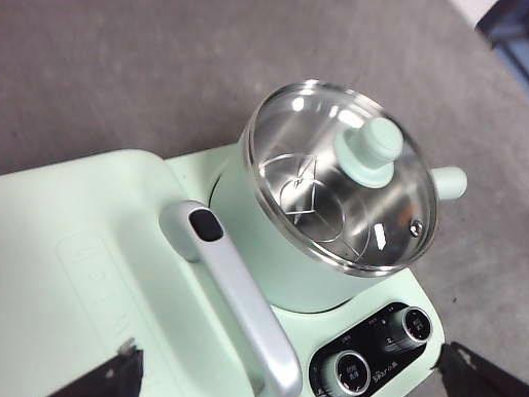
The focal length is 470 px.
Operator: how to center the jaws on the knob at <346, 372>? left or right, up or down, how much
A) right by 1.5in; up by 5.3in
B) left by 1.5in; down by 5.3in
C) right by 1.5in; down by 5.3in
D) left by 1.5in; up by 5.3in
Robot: C
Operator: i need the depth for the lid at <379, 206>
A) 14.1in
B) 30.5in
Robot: A
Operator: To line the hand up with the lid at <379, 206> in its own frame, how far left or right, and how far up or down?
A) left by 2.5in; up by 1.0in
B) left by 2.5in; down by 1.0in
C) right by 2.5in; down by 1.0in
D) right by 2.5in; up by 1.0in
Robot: C
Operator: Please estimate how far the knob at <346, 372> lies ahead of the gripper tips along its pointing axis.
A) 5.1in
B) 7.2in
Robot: B
